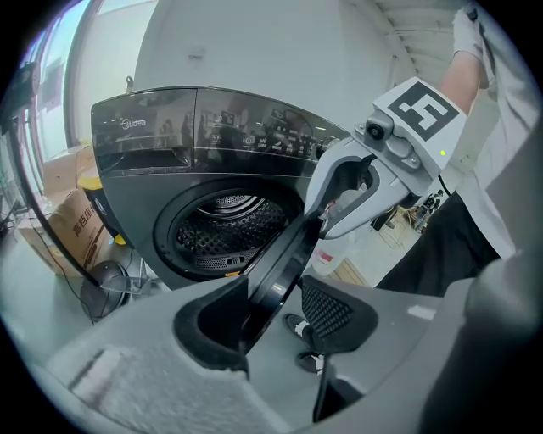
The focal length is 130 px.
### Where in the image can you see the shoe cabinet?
I can't spot any shoe cabinet.

### Do you have the drum in sight? Answer yes or no.
yes

